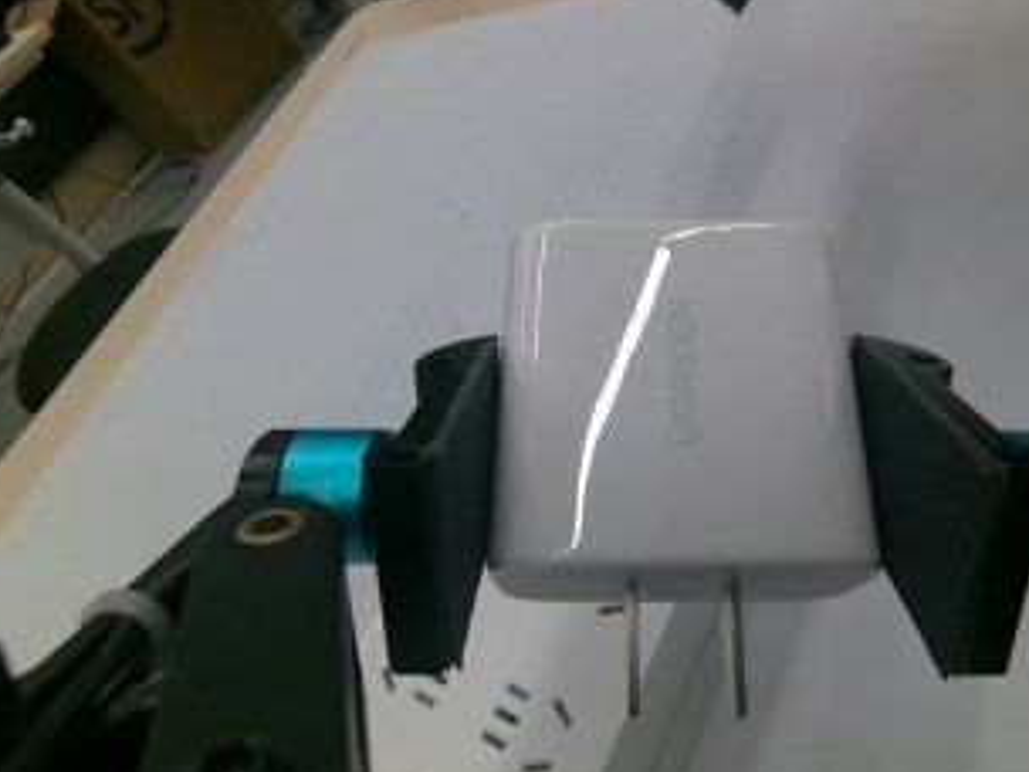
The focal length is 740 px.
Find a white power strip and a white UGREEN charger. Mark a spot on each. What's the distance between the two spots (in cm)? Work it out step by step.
White power strip: pixel (516, 722), depth: about 18.8 cm
White UGREEN charger: pixel (682, 479), depth: about 7.9 cm
Gap in the image plane: about 8.3 cm
Depth gap = 18.8 - 7.9 = 10.9 cm
Straight-line distance = sqrt(gap in the image plane^2 + depth gap^2) = sqrt(8.3^2 + 10.9^2) = 13.7 cm
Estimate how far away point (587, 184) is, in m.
0.36
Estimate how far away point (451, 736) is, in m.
0.19
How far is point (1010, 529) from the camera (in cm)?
6.3
